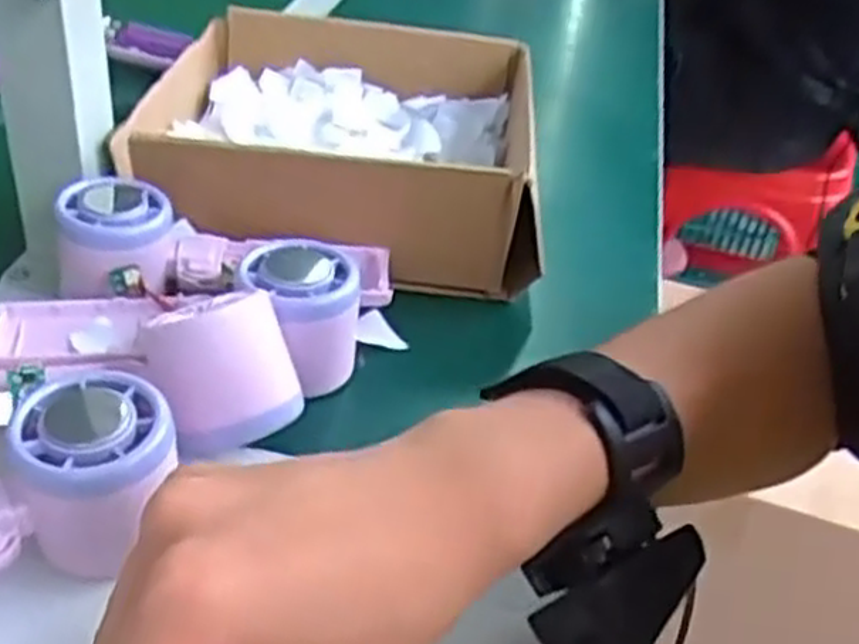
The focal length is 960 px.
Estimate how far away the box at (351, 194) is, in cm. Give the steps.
Endpoints: (109, 140), (539, 195)
True size ≈ 26.2 cm
Size in the image = √((539 − 109)² + (195 − 140)²) = 434 px
Distance = focal length × true size / size in the image = 960 × 26.2 / 434 = 58.0 cm
